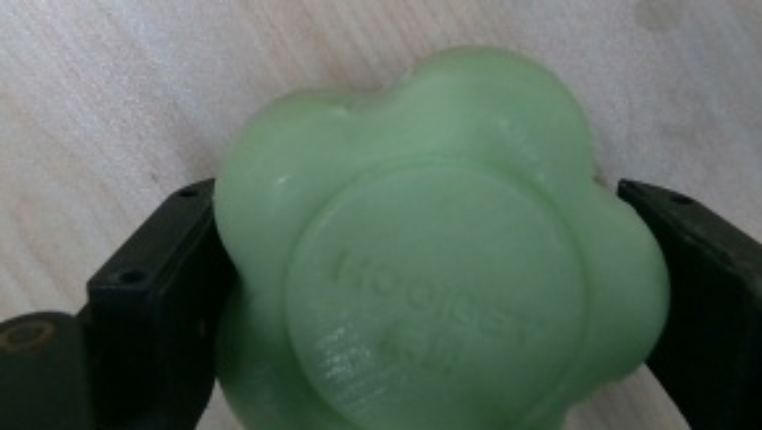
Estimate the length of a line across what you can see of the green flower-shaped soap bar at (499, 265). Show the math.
Physical span ≈ 5.0 cm
Edges: (240, 270), (664, 263)
Span in pixels = √((664 - 240)² + (270 - 263)²) = 424 px
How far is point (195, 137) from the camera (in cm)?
10.2
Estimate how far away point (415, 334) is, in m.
0.060
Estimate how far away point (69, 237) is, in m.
0.105
